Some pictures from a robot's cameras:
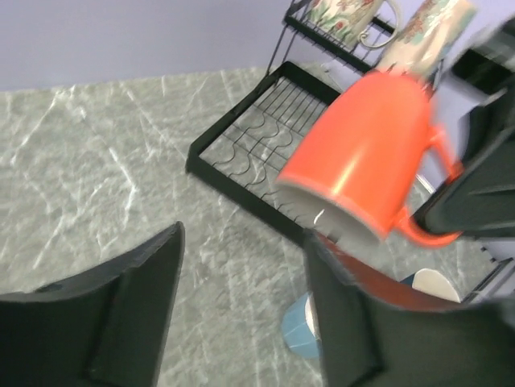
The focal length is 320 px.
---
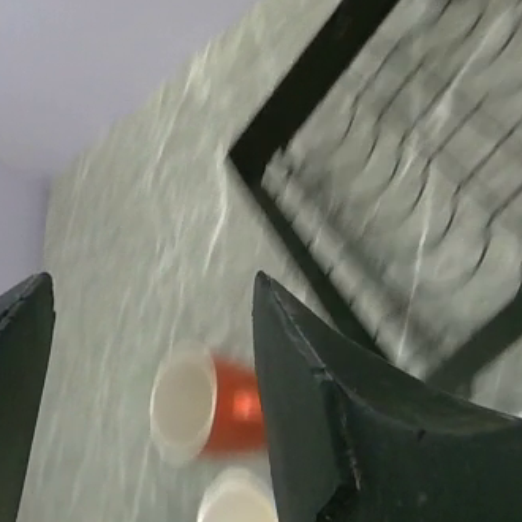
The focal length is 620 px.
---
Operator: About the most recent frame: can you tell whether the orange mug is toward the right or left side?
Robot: left
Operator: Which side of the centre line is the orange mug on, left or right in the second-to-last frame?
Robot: right
